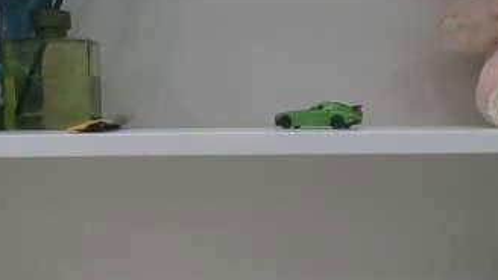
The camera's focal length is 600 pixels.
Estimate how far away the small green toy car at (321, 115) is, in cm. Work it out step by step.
Actual size ≈ 7.8 cm
Opposite edges: (277, 115), (362, 115)
Size in pixels = 362 - 277 = 85 px
Depth = focal length × actual size / size in pixels = 600 × 7.8 / 85 = 55.1 cm
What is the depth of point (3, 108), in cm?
58.7
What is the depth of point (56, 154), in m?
0.49
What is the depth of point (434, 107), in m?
0.72
